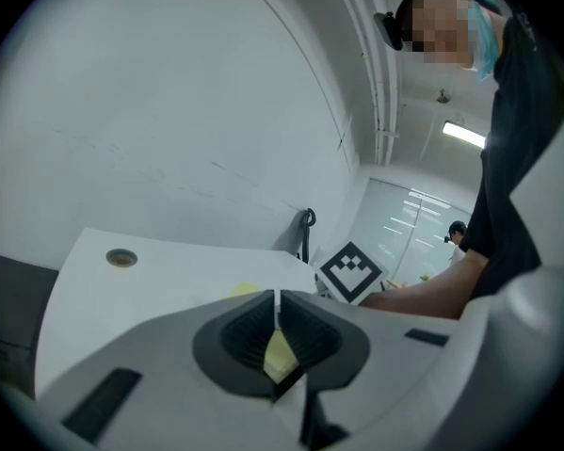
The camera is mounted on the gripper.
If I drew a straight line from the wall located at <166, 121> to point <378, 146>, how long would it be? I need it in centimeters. 280.0
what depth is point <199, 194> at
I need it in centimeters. 60.3
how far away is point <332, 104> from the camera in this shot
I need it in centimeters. 116.6
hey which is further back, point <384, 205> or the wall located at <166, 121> point <384, 205>
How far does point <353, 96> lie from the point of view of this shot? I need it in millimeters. 1481
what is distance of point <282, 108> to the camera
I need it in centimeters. 75.5
